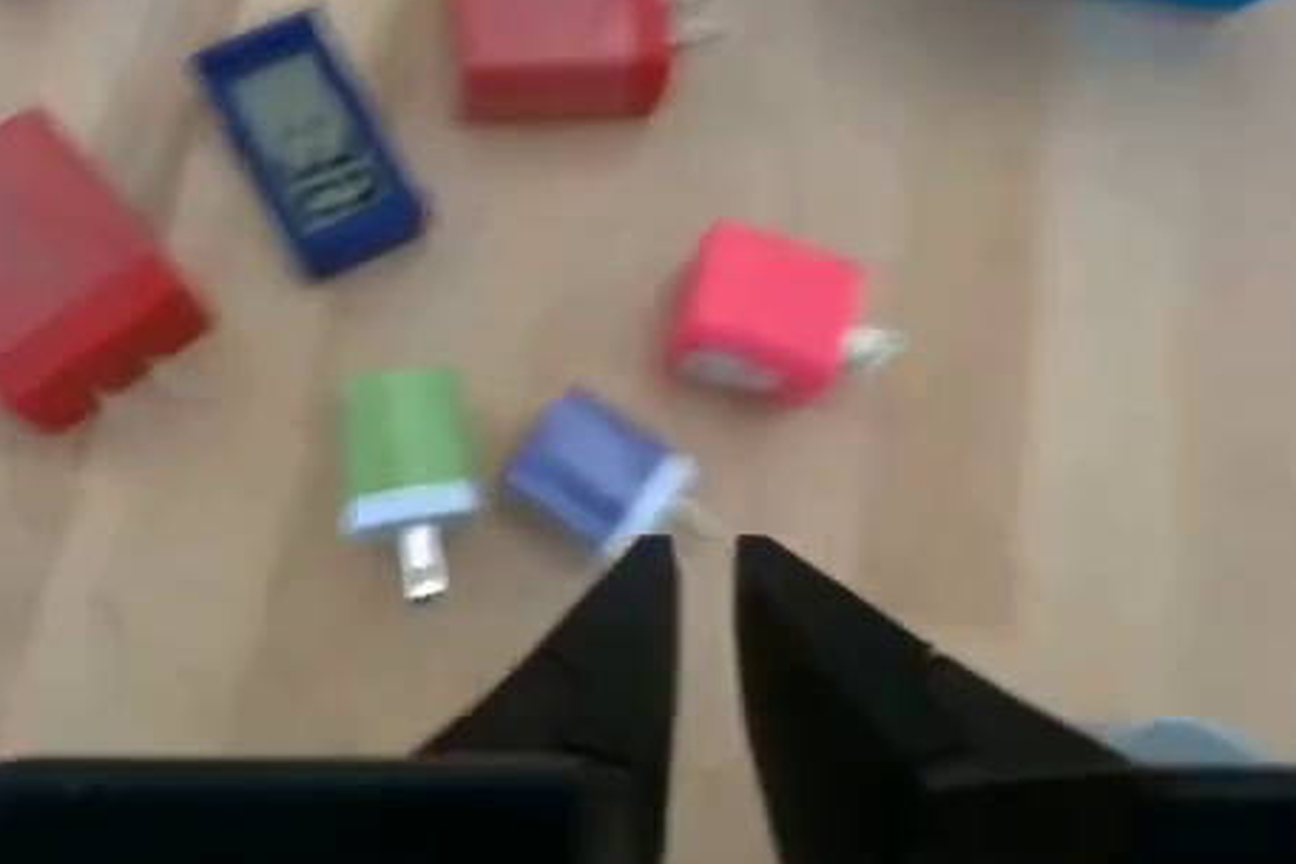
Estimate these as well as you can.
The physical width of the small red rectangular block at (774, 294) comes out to 4.1 centimetres.
